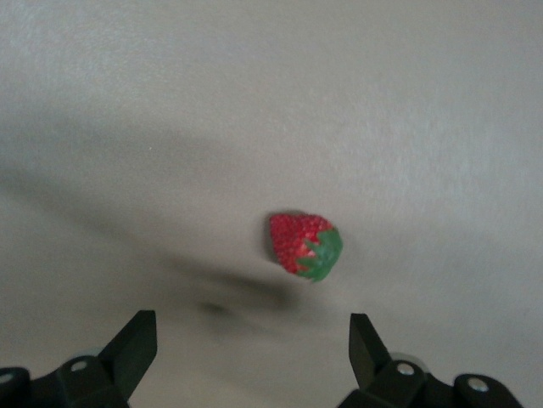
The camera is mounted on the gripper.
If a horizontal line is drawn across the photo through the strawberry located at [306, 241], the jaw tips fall below it.
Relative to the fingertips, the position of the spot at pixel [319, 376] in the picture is lower.
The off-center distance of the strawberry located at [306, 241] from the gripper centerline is 2.5 cm to the right.
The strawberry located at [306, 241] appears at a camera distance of 15.0 cm.
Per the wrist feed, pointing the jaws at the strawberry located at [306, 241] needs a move up.
